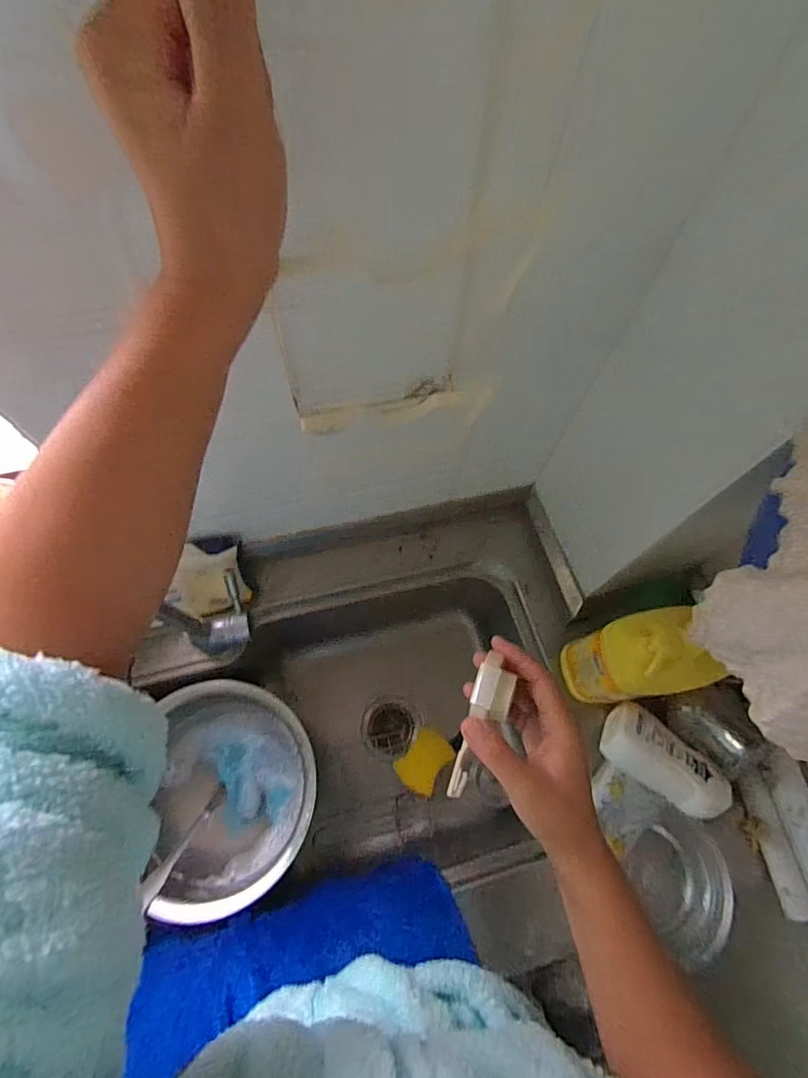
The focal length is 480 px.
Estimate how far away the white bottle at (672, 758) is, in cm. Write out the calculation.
Opposite edges: (606, 717), (723, 814)
True size ≈ 20.7 cm
Size in pixels = √((723 − 606)² + (814 − 717)²) = 152 px
Depth = focal length × true size / size in pixels = 480 × 20.7 / 152 = 65.4 cm
